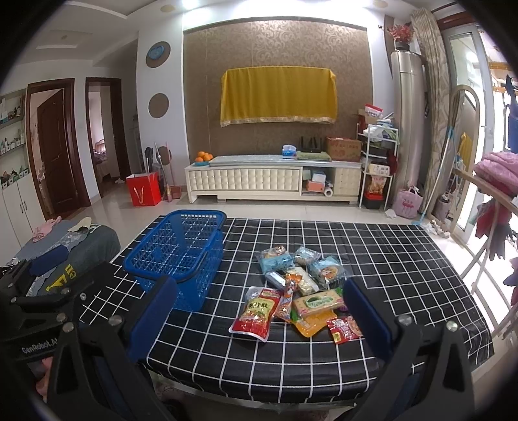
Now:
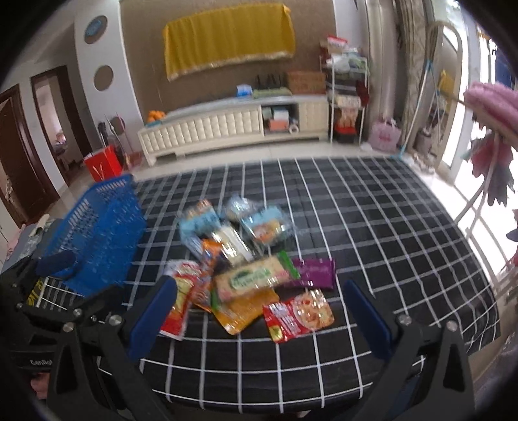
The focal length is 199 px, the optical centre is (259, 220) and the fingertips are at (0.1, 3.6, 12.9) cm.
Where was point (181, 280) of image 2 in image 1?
[265, 300]
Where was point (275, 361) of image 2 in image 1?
[336, 356]
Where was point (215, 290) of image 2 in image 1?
[294, 308]
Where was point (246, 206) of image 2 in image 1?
[312, 254]
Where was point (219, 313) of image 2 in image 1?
[297, 324]
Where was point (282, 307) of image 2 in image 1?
[340, 321]
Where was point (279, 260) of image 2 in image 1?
[336, 292]
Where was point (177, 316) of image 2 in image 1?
[264, 324]
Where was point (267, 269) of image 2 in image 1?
[330, 297]
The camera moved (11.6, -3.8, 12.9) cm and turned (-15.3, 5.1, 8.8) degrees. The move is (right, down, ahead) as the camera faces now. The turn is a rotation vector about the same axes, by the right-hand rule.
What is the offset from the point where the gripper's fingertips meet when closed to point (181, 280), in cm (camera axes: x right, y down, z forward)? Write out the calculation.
Match in image 1: (265, 300)
Lens distortion: too large to triangulate
Estimated depth ≈ 27.9 cm
Right of the camera ≈ -12.1 cm
Down from the camera ≈ 9.3 cm
Offset = (right, down, depth) - fingertips = (-12.1, 9.3, 27.9) - (0.1, 3.6, 12.9) = (-12.2, 5.7, 15.0) cm
If I closed now, would that point be between the fingertips? no
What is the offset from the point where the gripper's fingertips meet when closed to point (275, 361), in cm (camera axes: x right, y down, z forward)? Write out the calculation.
Match in image 1: (336, 356)
Lens distortion: too large to triangulate
Estimated depth ≈ 19.9 cm
Right of the camera ≈ 2.0 cm
Down from the camera ≈ 17.5 cm
Offset = (right, down, depth) - fingertips = (2.0, 17.5, 19.9) - (0.1, 3.6, 12.9) = (1.9, 13.9, 7.0) cm
If I closed now, would that point be between the fingertips? no
